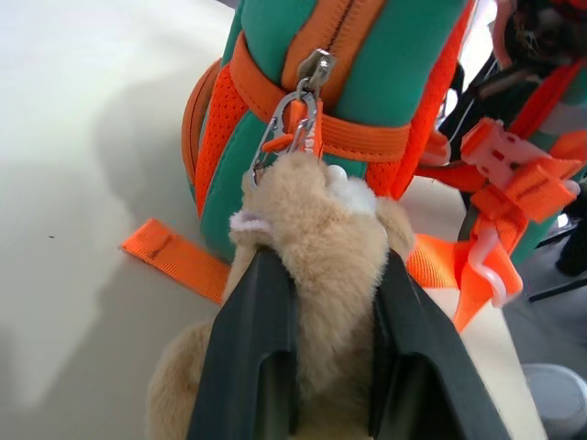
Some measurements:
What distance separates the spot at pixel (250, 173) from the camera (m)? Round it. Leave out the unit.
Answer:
0.12
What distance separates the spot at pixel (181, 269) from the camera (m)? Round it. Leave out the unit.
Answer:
0.17
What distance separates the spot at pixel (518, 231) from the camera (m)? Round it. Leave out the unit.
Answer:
0.18
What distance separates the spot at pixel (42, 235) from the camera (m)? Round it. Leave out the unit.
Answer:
0.16
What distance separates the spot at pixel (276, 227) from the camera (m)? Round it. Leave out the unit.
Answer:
0.07
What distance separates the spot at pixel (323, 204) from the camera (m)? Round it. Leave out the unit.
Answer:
0.07
